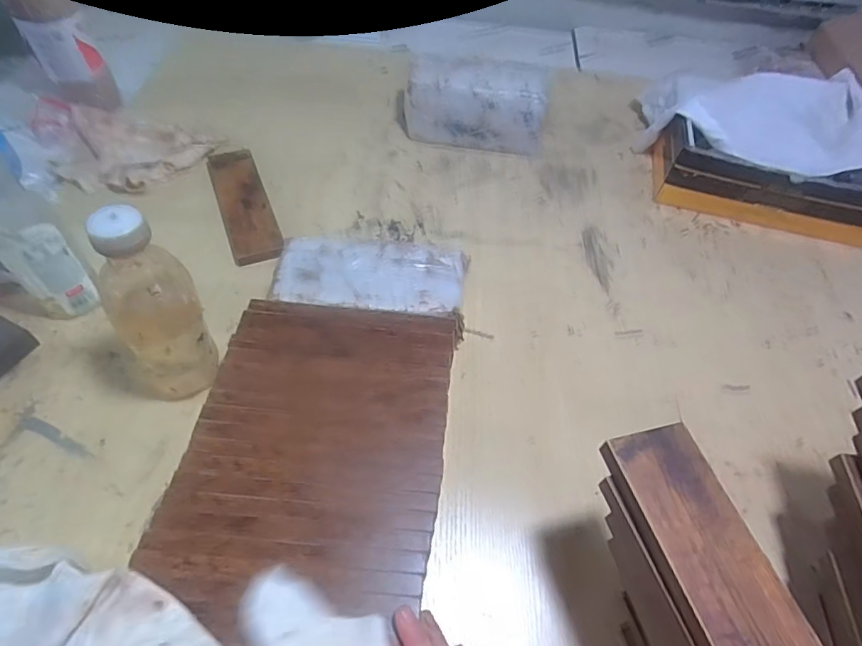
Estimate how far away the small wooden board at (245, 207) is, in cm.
68.1
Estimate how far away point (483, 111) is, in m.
0.742
